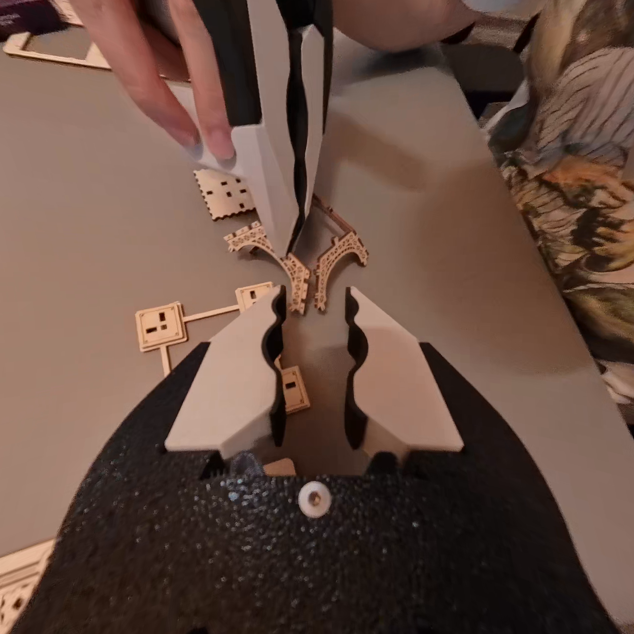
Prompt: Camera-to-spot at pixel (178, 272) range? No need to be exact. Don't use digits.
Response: seven inches

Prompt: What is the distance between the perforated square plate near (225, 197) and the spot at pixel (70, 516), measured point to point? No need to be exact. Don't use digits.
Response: eight inches

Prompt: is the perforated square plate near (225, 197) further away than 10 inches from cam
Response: no

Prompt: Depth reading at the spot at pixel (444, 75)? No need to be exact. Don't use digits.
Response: twelve inches

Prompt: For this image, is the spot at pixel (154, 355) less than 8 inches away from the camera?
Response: yes

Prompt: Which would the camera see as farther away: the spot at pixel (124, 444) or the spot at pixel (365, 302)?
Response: the spot at pixel (365, 302)

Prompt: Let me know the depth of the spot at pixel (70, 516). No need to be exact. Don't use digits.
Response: two inches

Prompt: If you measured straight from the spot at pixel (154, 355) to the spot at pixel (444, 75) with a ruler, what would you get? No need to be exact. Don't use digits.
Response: sixteen inches

